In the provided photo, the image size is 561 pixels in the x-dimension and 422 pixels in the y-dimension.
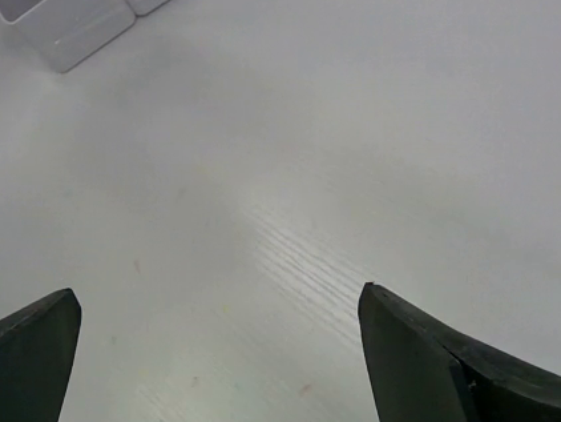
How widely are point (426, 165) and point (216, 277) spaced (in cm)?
15.9

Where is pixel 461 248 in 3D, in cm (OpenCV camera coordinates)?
(11.0, 2.3, 32.8)

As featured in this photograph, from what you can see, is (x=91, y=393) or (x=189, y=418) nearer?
(x=189, y=418)

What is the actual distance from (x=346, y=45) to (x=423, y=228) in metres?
0.16

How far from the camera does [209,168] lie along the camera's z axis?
396 millimetres

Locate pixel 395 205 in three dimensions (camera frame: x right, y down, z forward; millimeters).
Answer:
(74, -3, 349)

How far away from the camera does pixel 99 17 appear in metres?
0.45

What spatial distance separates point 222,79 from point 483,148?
0.20m

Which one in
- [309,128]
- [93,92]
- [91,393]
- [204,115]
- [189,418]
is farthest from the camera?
[93,92]

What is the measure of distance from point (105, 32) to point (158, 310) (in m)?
0.26

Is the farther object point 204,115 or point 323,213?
point 204,115

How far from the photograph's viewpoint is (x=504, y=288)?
313mm

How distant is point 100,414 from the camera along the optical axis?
1.114 feet

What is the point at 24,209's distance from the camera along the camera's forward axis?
1.393 ft

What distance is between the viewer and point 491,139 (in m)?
0.35

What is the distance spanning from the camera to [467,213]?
336 millimetres

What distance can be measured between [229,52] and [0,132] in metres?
0.23

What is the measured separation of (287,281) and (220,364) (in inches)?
2.72

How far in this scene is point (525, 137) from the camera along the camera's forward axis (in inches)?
13.69

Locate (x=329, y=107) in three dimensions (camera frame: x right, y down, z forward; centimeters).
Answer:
(3.5, -7.6, 39.3)

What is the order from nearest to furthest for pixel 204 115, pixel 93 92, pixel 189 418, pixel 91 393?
pixel 189 418
pixel 91 393
pixel 204 115
pixel 93 92

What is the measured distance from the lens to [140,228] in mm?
390

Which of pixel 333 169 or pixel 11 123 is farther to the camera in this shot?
pixel 11 123
